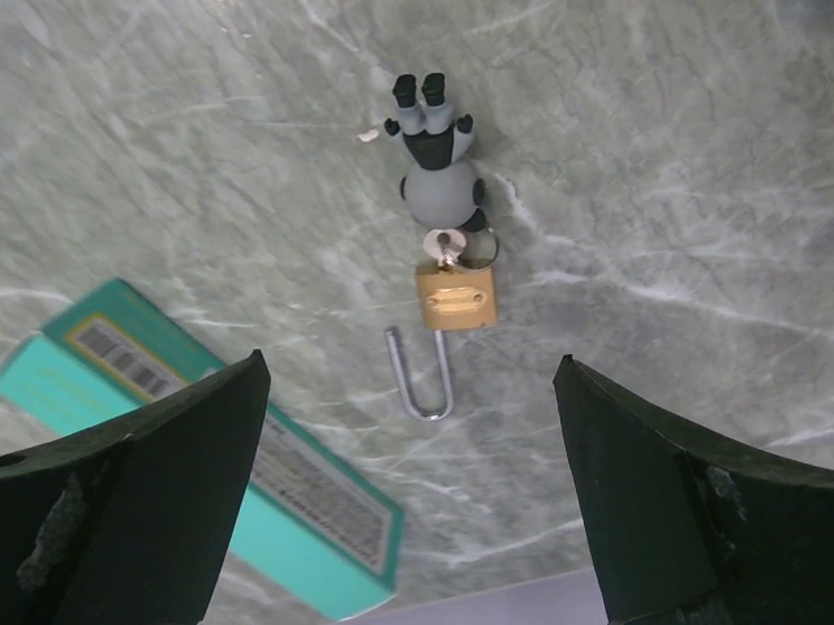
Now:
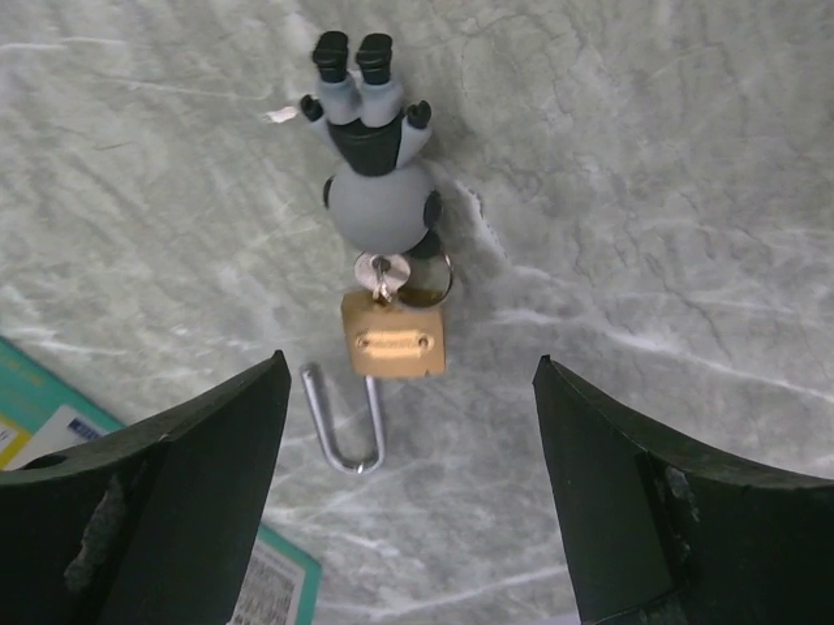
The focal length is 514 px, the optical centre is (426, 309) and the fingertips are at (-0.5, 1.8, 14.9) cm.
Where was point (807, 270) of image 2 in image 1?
[787, 222]
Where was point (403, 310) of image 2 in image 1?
[461, 272]
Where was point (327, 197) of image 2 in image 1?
[403, 190]
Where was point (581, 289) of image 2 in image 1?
[600, 251]
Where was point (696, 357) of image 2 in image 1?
[704, 304]
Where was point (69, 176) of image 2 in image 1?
[222, 192]
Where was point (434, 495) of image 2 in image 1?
[496, 441]
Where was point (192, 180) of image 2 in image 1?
[305, 188]
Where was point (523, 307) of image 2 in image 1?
[555, 269]
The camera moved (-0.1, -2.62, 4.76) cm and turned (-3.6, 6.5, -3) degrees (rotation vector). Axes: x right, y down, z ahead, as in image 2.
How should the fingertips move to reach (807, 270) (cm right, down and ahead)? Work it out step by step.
Match in image 1: (787, 222)
Lens distortion: small
With the camera's turn undone = (787, 222) rotated by (3.6, -6.5, 3) degrees = (714, 212)
Shift in x = 714 − 807 = -93 px
Pixels from centre = 714 − 426 = 288 px
Depth = (focal length × move right − pixels from centre × move ahead) ÷ shift = (514 × (-0.1) − 288 × 4.76) ÷ (-93) = (-51.4 − 1370.88) ÷ (-93) = -1422.28 ÷ (-93) = 15.3 cm
Right of the camera ≈ 11.5 cm
Down from the camera ≈ -1.2 cm
From the fingertips = (right, down, depth) − fingertips = (11.5, -1.2, 15.3) − (-0.5, 1.8, 14.9) = (12.0, -3.0, 0.4) cm
Would closing now pinch that exact spot? no
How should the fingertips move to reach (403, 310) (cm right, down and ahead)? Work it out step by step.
Match in image 1: (461, 272)
Lens distortion: small
With the camera's turn undone = (461, 272) rotated by (3.6, -6.5, 3) degrees = (405, 240)
Shift in y = 240 − 310 = -70 px
Pixels from centre = 240 − 309 = -69 px
Depth = (focal length × move down − pixels from centre × move ahead) ÷ shift = (514 × (-2.62) − (-69) × 4.76) ÷ (-70) = (-1346.68 − (-328.44)) ÷ (-70) = -1018.24 ÷ (-70) = 14.5 cm
Right of the camera = (x − centre x) × depth ÷ focal length = (403 − 426) × 14.5 ÷ 514 = -0.6 cm
Down from the camera = (y − centre y) × depth ÷ focal length = (310 − 309) × 14.5 ÷ 514 = 0.0 cm
From the fingertips = (right, down, depth) − fingertips = (-0.6, 0.0, 14.5) − (-0.5, 1.8, 14.9) = (-0.1, -1.8, -0.4) cm
Would closing now pinch that exact spot? maybe
